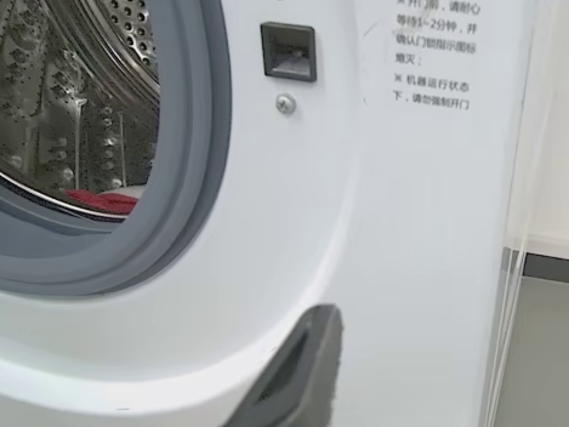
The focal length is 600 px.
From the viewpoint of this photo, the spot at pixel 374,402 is 32.1 centimetres away.
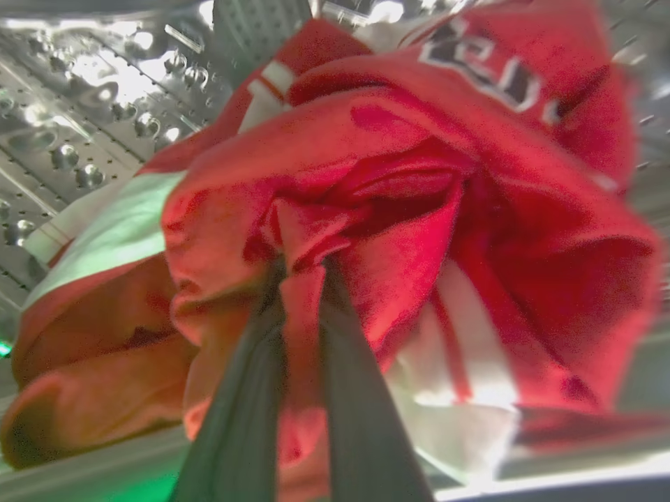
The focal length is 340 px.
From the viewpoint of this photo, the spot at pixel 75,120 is 21.1 centimetres away.
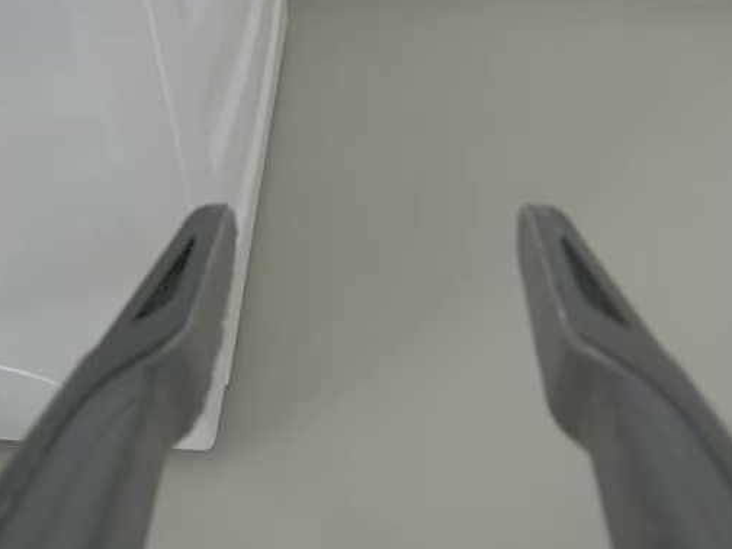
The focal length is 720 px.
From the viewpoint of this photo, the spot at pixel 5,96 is 21.4 centimetres away.
